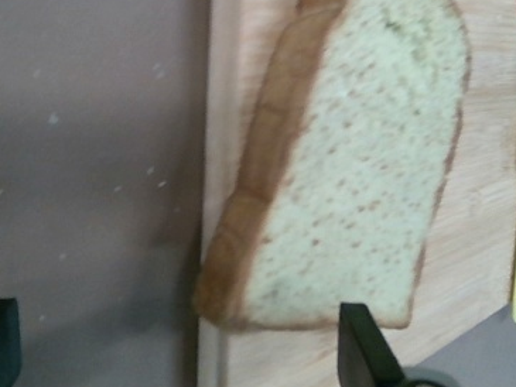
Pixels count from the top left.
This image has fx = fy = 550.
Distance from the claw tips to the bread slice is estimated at 83 millimeters.
